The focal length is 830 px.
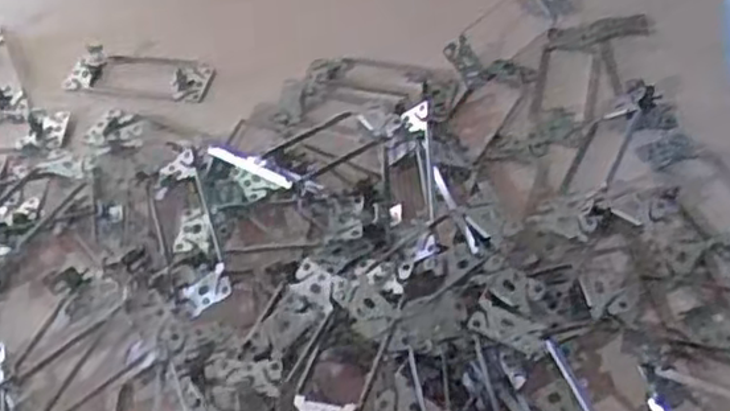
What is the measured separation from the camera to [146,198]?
0.52 m

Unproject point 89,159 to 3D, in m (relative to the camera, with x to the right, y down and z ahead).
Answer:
(-0.177, -0.030, 0.536)

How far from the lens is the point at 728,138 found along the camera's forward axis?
54.3 centimetres

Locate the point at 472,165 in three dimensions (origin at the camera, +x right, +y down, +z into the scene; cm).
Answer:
(6.7, -2.5, 51.1)

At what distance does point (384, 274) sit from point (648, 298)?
0.478ft

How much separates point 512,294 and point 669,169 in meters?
0.15

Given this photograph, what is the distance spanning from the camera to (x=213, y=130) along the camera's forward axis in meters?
0.56

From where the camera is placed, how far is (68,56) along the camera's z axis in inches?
24.53

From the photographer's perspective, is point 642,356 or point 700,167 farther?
point 700,167

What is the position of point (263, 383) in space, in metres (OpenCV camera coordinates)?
(-0.050, 0.089, 0.415)

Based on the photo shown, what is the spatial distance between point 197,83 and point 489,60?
0.21 meters

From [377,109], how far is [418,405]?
20.7 centimetres

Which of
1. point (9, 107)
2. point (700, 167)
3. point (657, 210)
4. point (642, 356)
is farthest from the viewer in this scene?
point (9, 107)

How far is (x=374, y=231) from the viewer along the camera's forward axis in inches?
18.85

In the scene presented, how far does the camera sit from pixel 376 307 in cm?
42.4

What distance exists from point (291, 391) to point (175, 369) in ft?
0.21

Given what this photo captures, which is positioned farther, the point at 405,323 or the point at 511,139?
the point at 511,139

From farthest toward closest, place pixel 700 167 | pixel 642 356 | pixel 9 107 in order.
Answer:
pixel 9 107
pixel 700 167
pixel 642 356

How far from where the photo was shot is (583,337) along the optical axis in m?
0.44

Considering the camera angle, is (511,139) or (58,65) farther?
(58,65)

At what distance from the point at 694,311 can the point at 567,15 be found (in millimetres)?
239

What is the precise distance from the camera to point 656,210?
1.484 feet

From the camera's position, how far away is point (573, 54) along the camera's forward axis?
566 millimetres
